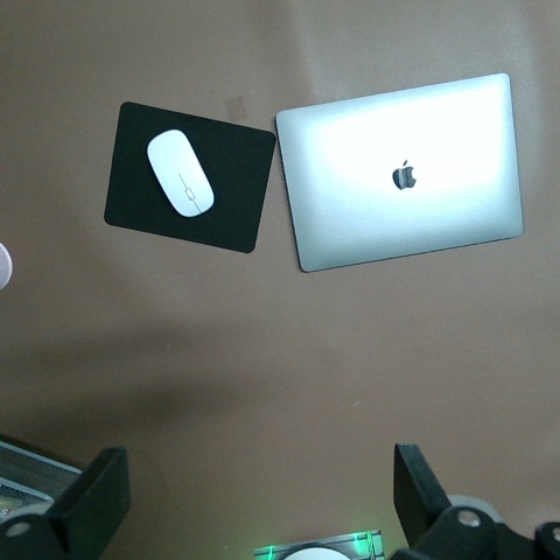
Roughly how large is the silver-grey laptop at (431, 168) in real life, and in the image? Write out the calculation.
True size ≈ 30.3 cm
Edges: (288, 192), (516, 154)
Size in pixels = sqrt((516 - 288)^2 + (192 - 154)^2) = 231 px
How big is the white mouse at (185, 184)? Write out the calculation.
True size ≈ 11.3 cm
Edges: (160, 134), (200, 214)
Size in pixels = sqrt((200 - 160)^2 + (214 - 134)^2) = 89 px
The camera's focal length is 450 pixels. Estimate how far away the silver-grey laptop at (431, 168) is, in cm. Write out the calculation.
Distance from the camera = focal length * true size / size in pixels = 450 * 30.3 / 231 = 59.0 cm
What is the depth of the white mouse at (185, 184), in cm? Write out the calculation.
Distance from the camera = focal length * true size / size in pixels = 450 * 11.3 / 89 = 57.1 cm
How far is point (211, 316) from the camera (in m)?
0.628
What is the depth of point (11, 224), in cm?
60.7
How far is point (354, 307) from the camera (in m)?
0.625
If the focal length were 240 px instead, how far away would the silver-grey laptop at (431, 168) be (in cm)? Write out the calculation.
Distance from the camera = focal length * true size / size in pixels = 240 * 30.3 / 231 = 31.5 cm
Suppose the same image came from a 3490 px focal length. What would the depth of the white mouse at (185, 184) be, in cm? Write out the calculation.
Distance from the camera = focal length * true size / size in pixels = 3490 * 11.3 / 89 = 443.1 cm
